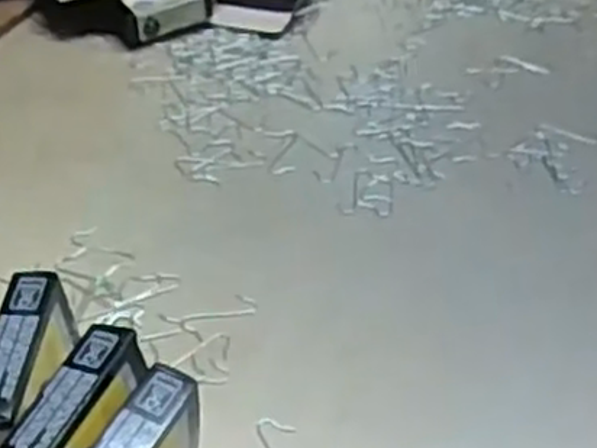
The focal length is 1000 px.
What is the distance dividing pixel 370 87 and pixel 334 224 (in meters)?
0.118

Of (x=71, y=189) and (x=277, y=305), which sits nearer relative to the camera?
(x=277, y=305)

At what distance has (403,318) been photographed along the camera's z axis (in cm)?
46.0

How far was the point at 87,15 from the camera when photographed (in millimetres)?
623

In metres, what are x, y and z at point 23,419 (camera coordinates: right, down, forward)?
(-0.097, 0.069, 0.352)

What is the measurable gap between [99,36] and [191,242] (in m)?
0.193

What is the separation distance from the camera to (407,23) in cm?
64.1

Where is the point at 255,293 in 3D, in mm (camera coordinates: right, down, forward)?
(-20, 33, 470)

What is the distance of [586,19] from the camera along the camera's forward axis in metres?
0.647

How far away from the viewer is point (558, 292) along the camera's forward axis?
46.9 centimetres

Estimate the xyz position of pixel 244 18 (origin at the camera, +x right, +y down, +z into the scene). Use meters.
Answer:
(-0.034, -0.129, 0.634)

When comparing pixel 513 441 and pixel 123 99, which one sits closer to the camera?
pixel 513 441

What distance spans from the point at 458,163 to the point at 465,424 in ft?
0.570

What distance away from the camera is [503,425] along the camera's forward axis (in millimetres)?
413

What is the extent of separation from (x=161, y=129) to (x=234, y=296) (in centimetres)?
13.6

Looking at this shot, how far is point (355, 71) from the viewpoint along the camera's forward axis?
602 millimetres

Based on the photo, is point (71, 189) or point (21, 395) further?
point (71, 189)

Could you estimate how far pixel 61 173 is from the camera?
0.539 m

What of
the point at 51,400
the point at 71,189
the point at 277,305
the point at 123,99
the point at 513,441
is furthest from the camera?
the point at 123,99

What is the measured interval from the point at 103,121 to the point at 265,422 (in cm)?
23.0

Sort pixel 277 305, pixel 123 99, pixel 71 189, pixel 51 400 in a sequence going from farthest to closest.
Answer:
pixel 123 99 > pixel 71 189 > pixel 277 305 > pixel 51 400

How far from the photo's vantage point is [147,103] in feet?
1.900

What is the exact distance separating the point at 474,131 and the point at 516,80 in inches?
2.30
